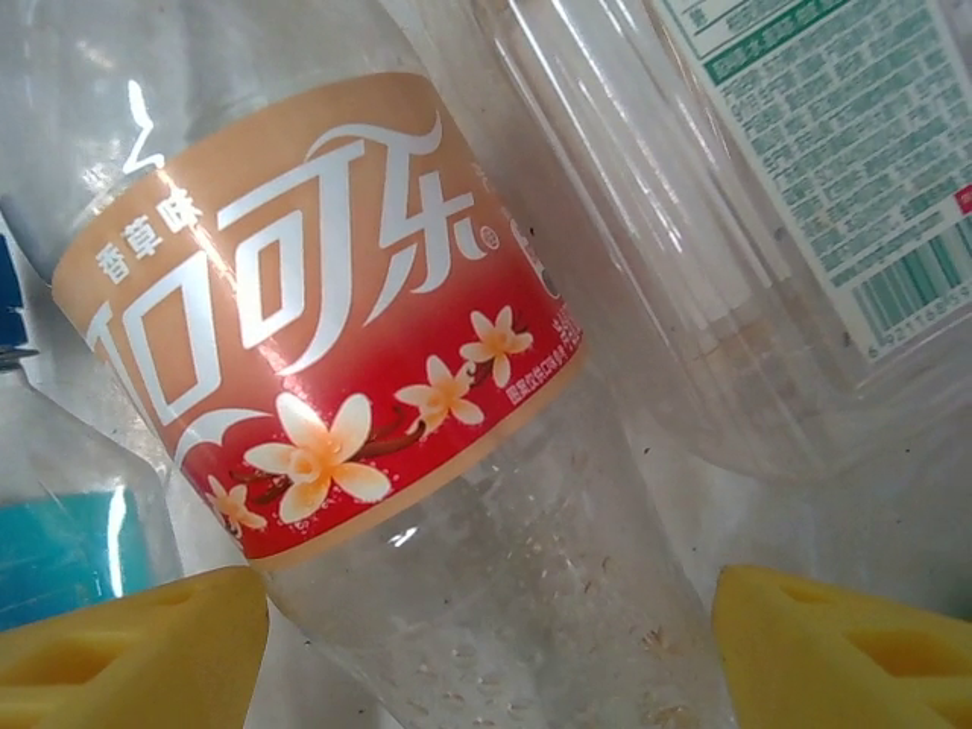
Input: How should I move, left or right, to get my gripper in line with the red label at (315,299)?
Output: left
Input: Left or right of the claw is the blue-capped bottle at (85,530)?
Output: left
Input: In the wrist camera's image, what's the vertical gap between the red label at (315,299) and the gripper's pointing direction? Measure in cm. Positive means up.
Output: 5.3
Input: Robot self-check: advance 1.5 cm in gripper direction; still short of the blue-capped bottle at (85,530)? Return a boolean.
Output: true
Input: At what distance from the camera does the red label at (315,299) appear? Measure in cm.
Output: 6.0
